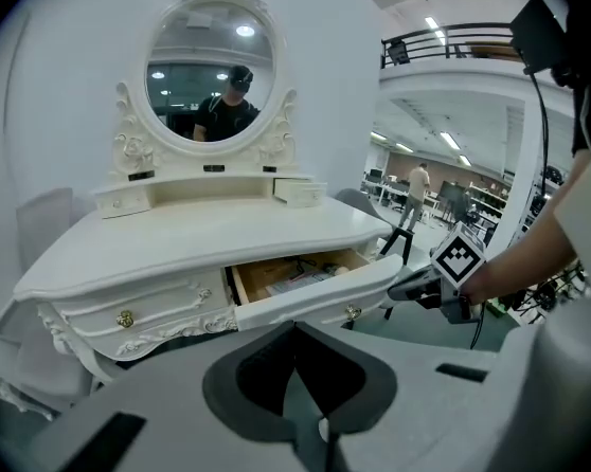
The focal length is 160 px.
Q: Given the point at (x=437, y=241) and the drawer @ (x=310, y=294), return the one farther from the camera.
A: the point at (x=437, y=241)
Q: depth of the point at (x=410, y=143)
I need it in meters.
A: roughly 4.177 meters
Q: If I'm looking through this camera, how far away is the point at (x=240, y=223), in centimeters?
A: roughly 35.2 centimeters
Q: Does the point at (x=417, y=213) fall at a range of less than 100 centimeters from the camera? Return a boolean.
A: false
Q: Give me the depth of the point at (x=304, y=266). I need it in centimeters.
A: roughly 44.5 centimeters
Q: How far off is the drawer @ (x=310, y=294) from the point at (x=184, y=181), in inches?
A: roughly 20.3 inches
